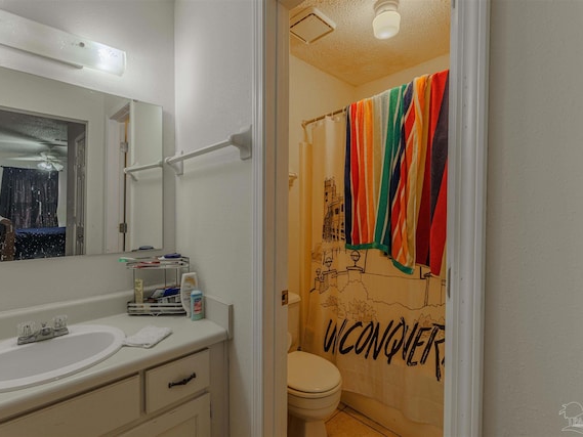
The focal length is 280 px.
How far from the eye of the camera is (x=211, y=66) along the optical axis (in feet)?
4.32

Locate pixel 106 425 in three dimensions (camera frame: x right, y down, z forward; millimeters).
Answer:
(-579, 645, 873)

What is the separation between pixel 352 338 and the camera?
1.83 m

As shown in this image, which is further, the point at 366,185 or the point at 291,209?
the point at 291,209

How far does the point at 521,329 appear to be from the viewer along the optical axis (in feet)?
1.64

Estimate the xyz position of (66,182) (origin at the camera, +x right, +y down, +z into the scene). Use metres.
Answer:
(-1.00, -0.16, 1.24)

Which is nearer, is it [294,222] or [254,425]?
[254,425]

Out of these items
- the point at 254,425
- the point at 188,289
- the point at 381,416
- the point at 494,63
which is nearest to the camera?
the point at 494,63

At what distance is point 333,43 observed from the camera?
188cm

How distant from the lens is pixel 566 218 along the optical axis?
456mm

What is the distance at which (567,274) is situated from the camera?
0.46 metres

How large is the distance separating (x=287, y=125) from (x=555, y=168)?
827 millimetres

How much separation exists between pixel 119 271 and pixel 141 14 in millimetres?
1343

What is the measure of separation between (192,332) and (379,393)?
1234mm

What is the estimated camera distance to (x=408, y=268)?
1368 millimetres

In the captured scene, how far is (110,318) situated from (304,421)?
1.09 m

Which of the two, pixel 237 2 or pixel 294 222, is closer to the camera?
pixel 237 2

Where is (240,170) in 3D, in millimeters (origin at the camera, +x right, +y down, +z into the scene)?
(-211, -198, 1155)

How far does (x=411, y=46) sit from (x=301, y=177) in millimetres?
1149

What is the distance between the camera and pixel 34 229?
1.18 m

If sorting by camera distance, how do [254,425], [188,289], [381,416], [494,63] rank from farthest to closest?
[381,416] > [188,289] > [254,425] > [494,63]

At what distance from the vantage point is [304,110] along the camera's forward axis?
7.03 feet

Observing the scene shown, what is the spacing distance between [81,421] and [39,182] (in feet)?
3.10
